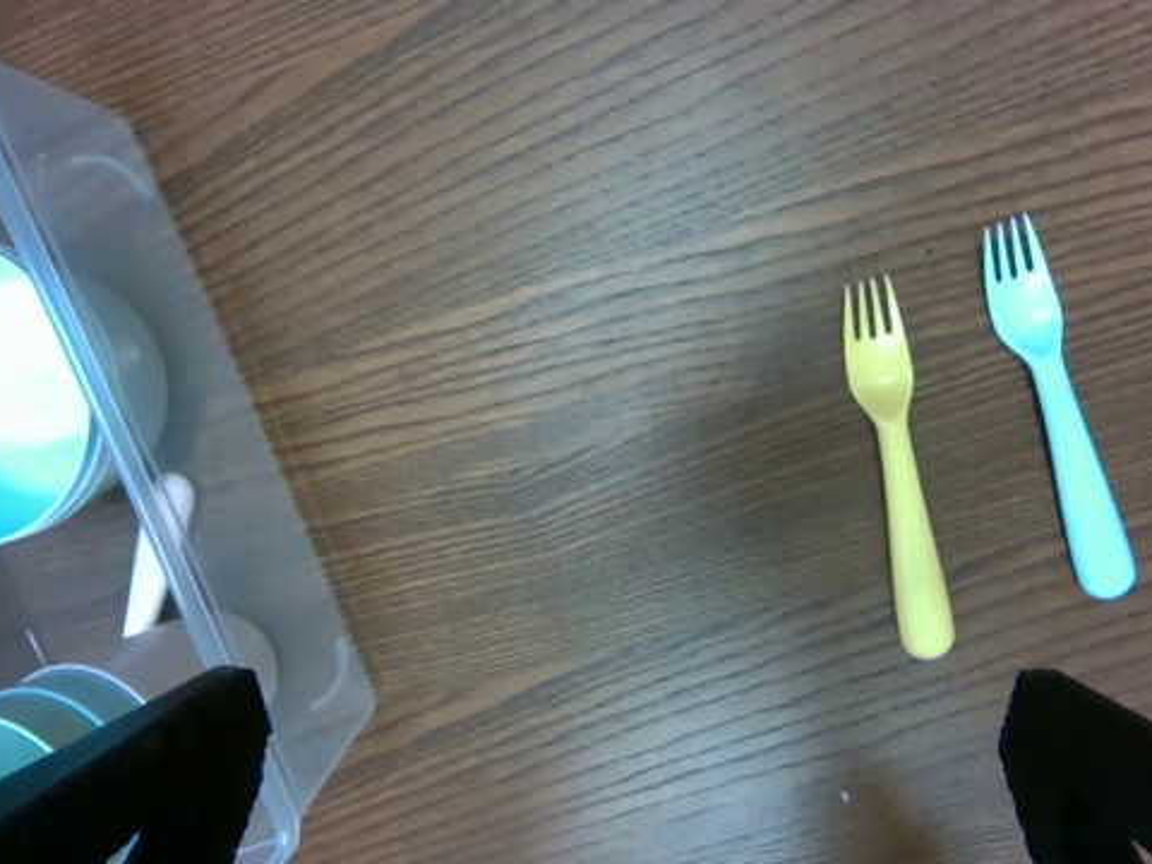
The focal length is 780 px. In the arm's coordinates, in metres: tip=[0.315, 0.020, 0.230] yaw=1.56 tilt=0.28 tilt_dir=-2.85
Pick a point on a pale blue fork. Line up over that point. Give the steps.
Pale blue fork: pixel (1021, 286)
Going straight down, the gripper lands at: (674, 423)
Offset right in the image: about 0.133 m
Offset up in the image: about 0.057 m
Image right, in the arm's axes = (cos(yaw), sin(yaw)) = (cos(1.56), sin(1.56)) = (0.011, 1.000)
Image up, in the arm's axes = (-sin(yaw), cos(yaw)) = (-1.000, 0.011)
Move = offset right * image right + offset up * image up = 0.133 * (0.011, 1.000) + 0.057 * (-1.000, 0.011) = (-0.056, 0.134) m
Goal = tip + move = (0.315, 0.020) + (-0.056, 0.134) = (0.259, 0.154) m
Length of the move = sqrt((-0.056)^2 + 0.134^2) = 0.145 m
Lined up before the move (within 0.02 m)? 0.145 >= 0.02, so no
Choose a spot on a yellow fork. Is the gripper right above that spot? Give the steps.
Yellow fork: pixel (877, 351)
Going straight down, the gripper lands at: (674, 423)
Offset right in the image: about 0.081 m
Offset up in the image: about 0.032 m
Image right, in the arm's axes = (cos(yaw), sin(yaw)) = (cos(1.56), sin(1.56)) = (0.011, 1.000)
Image up, in the arm's axes = (-sin(yaw), cos(yaw)) = (-1.000, 0.011)
Move = offset right * image right + offset up * image up = 0.081 * (0.011, 1.000) + 0.032 * (-1.000, 0.011) = (-0.031, 0.081) m
Goal = tip + move = (0.315, 0.020) + (-0.031, 0.081) = (0.284, 0.101) m
Length of the move = sqrt((-0.031)^2 + 0.081^2) = 0.087 m
Lined up (within 0.02 m)? 0.087 >= 0.02, so no
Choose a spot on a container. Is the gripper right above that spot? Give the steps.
Container: pixel (1, 164)
Going straight down, the gripper lands at: (674, 423)
Offset right in the image: about -0.211 m
Offset up in the image: about 0.095 m
Image right, in the arm's axes = (cos(yaw), sin(yaw)) = (cos(1.56), sin(1.56)) = (0.011, 1.000)
Image up, in the arm's axes = (-sin(yaw), cos(yaw)) = (-1.000, 0.011)
Move = offset right * image right + offset up * image up = -0.211 * (0.011, 1.000) + 0.095 * (-1.000, 0.011) = (-0.097, -0.210) m
Goal = tip + move = (0.315, 0.020) + (-0.097, -0.210) = (0.218, -0.190) m
Length of the move = sqrt((-0.097)^2 + (-0.210)^2) = 0.231 m
Lined up (within 0.02 m)? 0.231 >= 0.02, so no
